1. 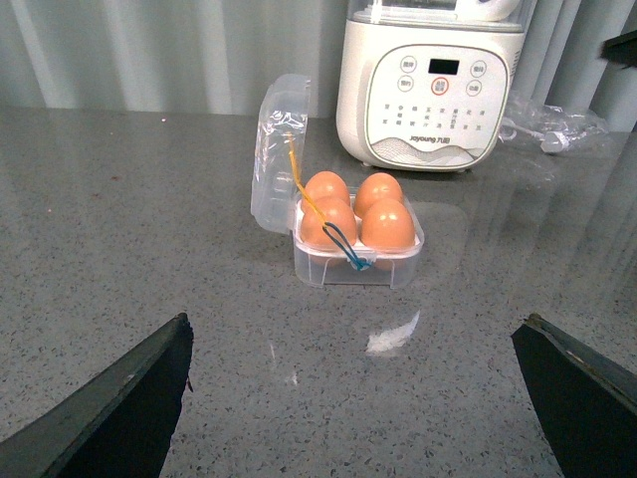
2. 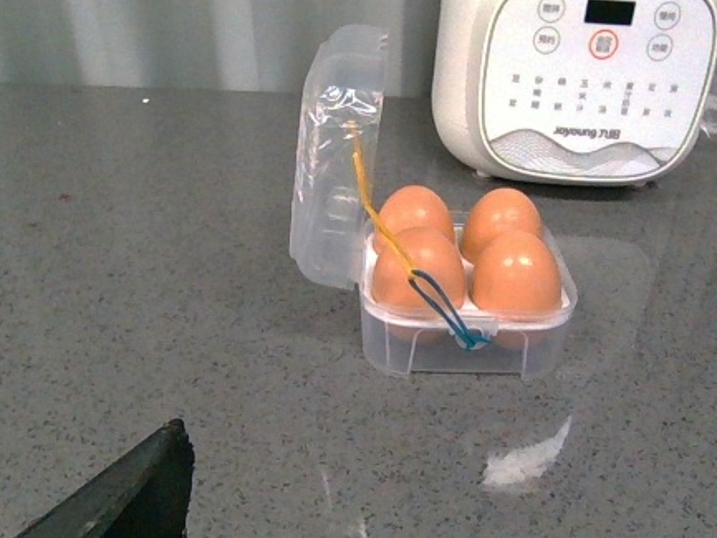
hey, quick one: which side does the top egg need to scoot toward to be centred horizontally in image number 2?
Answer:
left
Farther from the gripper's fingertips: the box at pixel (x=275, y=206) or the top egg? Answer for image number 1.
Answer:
the top egg
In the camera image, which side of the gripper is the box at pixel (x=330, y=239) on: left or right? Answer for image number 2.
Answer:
left
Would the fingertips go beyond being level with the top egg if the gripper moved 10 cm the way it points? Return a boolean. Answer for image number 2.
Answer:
false
